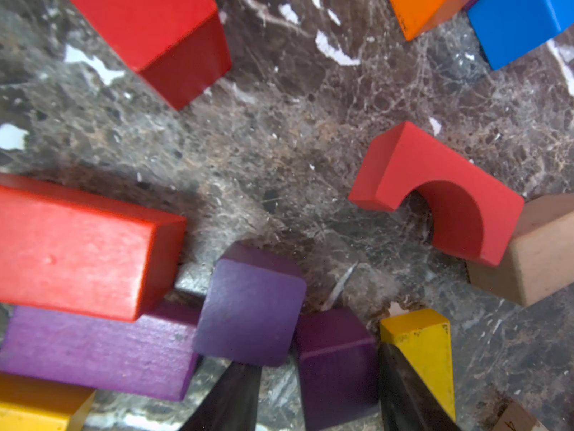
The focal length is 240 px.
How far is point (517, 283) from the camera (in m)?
0.10
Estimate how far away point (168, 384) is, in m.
0.09
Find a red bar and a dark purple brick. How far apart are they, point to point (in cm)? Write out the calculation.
Red bar: at (61, 246), depth: about 6.7 cm
Dark purple brick: at (335, 373), depth: about 8.6 cm
Gap across the image: about 8.9 cm
Depth gap = 8.6 - 6.7 = 1.9 cm
Straight-line distance = sqrt(gap across the image^2 + depth gap^2) = sqrt(8.9^2 + 1.9^2) = 9.1 cm
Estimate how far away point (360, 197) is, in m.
0.10
